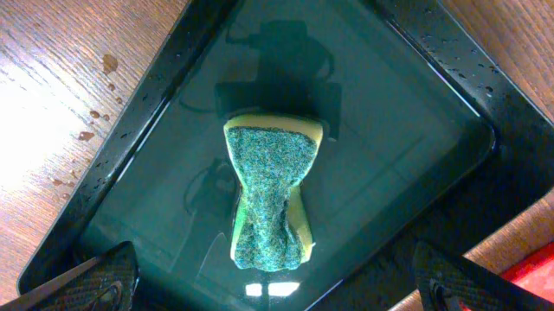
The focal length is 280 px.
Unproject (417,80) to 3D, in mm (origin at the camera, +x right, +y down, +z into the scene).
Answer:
(81, -44, 162)

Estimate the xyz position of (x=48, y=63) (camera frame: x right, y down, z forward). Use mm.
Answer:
(-133, -54, 161)

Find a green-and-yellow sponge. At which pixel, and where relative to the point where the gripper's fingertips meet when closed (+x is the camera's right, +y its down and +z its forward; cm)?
[273,194], offset (-0.2, -1.2, 6.4)

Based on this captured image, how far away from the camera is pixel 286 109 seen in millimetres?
169

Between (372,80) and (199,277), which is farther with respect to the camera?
(199,277)

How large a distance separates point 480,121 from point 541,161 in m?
0.038

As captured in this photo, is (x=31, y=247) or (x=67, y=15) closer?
(x=67, y=15)

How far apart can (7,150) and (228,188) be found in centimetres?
14.4

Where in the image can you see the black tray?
[416,112]

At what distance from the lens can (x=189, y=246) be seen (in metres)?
0.207

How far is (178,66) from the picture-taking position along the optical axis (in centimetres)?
15.7

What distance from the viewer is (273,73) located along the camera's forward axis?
162 millimetres

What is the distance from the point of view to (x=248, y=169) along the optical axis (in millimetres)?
153

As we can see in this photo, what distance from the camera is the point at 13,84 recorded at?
0.541 ft

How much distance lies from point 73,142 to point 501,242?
0.308 m

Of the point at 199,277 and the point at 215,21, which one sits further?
the point at 199,277

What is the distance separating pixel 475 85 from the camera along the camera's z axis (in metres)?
0.149

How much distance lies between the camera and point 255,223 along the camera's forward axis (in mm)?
167

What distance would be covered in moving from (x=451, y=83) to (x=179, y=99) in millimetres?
159
